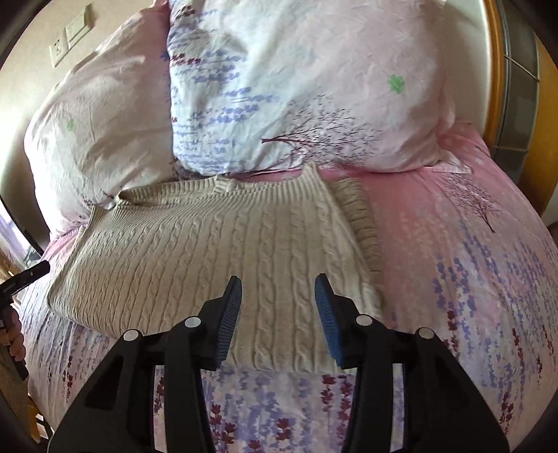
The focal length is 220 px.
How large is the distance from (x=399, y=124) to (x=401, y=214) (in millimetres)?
106

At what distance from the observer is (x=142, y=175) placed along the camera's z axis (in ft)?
0.930

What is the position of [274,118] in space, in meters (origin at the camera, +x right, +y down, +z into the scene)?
(-0.004, -0.123, 0.221)

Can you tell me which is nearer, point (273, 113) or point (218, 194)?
point (273, 113)

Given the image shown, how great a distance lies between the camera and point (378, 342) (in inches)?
2.42

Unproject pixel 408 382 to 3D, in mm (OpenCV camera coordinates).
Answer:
(44, 53, 48)

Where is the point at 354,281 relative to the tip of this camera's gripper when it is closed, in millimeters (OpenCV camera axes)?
(54, 3, 15)

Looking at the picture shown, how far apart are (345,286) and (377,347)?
8.9 centimetres

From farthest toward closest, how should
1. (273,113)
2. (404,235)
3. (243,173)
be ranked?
(243,173) > (273,113) > (404,235)

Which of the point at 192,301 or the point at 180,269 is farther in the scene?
the point at 180,269

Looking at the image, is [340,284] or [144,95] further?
[144,95]

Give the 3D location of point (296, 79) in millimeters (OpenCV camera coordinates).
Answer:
(20, -159, 191)

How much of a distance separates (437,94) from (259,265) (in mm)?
319

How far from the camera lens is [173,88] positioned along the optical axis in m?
0.217

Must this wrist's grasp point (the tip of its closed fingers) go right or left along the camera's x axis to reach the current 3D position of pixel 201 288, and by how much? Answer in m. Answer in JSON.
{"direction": "left", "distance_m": 0.069}

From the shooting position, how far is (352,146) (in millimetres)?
228

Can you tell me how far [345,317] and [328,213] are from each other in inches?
5.41

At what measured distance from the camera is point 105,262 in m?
0.233

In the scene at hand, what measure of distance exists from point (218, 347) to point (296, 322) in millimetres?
89

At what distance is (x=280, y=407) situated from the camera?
10.8cm

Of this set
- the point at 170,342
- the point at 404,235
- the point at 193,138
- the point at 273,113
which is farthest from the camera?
the point at 193,138

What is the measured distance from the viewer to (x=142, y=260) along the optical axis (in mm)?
213

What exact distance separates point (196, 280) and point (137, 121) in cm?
25.4

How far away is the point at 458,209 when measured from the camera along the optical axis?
0.195 m

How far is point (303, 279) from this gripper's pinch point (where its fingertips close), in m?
0.041

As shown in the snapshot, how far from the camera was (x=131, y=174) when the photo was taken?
0.902ft

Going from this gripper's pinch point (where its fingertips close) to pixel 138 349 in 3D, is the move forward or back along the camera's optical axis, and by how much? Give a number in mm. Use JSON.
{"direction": "back", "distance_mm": 73}
